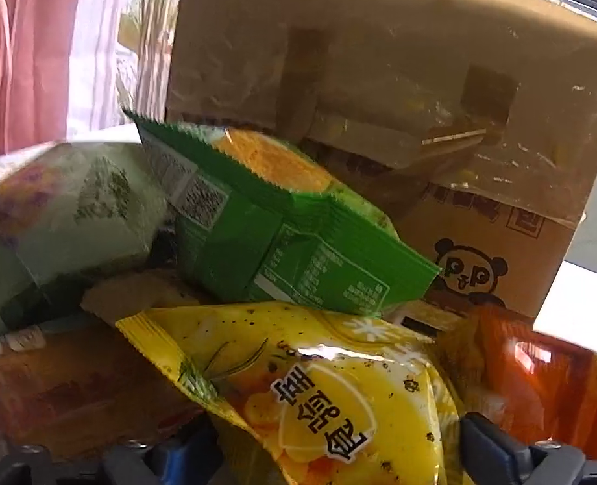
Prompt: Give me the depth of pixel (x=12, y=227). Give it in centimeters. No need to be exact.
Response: The depth is 18 cm.

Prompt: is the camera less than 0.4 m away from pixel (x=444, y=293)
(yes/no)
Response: Yes

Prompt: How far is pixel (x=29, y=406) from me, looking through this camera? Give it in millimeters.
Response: Around 147 mm.

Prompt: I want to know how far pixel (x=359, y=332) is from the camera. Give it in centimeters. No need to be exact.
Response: Estimated at 13 cm.

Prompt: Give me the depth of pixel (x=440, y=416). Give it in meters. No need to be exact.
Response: I'd say 0.11 m.

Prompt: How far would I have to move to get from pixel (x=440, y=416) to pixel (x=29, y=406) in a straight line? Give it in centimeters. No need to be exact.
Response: About 14 cm apart.

